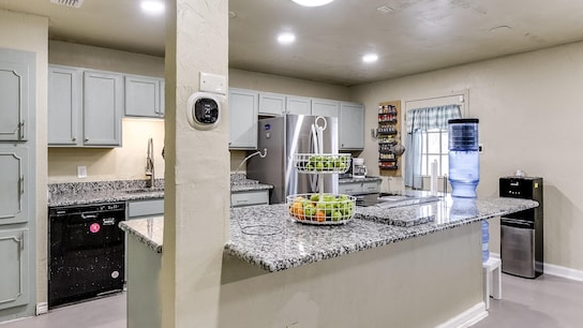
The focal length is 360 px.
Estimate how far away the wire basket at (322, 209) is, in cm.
173.9
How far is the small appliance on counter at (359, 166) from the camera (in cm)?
568.0
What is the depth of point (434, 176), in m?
2.670
